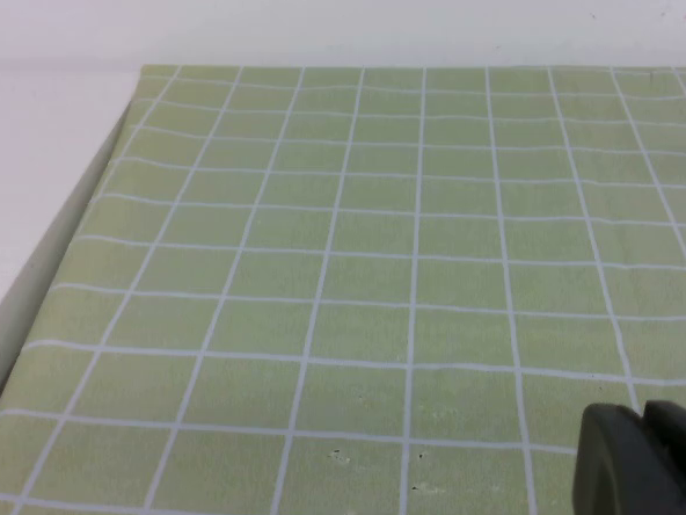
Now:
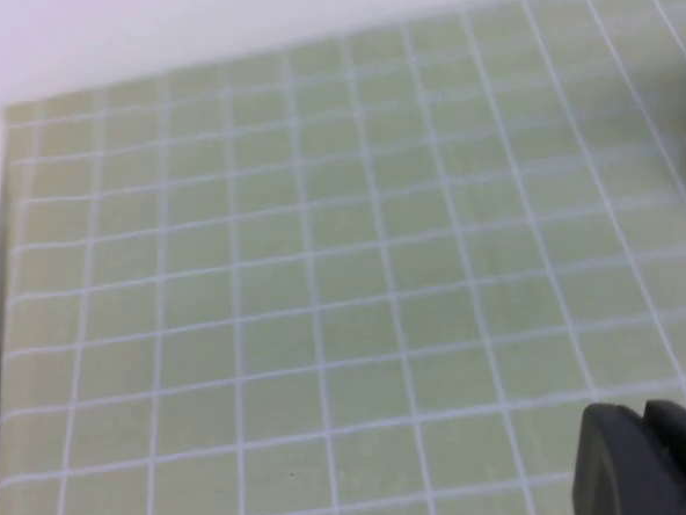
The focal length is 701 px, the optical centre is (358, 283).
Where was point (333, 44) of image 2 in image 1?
[472, 71]
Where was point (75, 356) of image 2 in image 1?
[147, 248]
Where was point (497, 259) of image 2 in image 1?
[632, 252]
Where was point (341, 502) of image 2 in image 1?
[413, 435]
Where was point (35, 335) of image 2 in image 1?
[111, 224]
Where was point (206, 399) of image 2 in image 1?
[277, 309]
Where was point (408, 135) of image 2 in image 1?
[540, 142]
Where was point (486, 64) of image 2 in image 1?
[630, 104]
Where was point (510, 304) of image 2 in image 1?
[645, 292]
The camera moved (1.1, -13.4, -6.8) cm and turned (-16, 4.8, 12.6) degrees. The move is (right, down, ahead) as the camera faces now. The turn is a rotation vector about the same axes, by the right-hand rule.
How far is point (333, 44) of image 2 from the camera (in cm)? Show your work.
Same point in image 1: (472, 71)
Lens distortion: small
Without the rotation = (472, 71) rotated by (16, -4.8, -12.6) degrees = (346, -182)
Parallax in y = -182 - 44 = -226 px
Pixels from centre = -182 - 283 = -465 px
Depth = (focal length * move down - pixels from centre * move ahead) / parallax = (701 * (-13.4) - (-465) * (-6.8)) / (-226) = (-9393.4 - 3162) / (-226) = -12555.4 / (-226) = 55.6 cm
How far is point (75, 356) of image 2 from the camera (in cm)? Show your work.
Same point in image 1: (147, 248)
Lens distortion: small
Without the rotation = (147, 248) rotated by (16, -4.8, -12.6) degrees = (44, 100)
Parallax in y = 100 - 356 = -256 px
Pixels from centre = 100 - 283 = -183 px
Depth = (focal length * move down - pixels from centre * move ahead) / parallax = (701 * (-13.4) - (-183) * (-6.8)) / (-256) = (-9393.4 - 1244.4) / (-256) = -10637.8 / (-256) = 41.6 cm
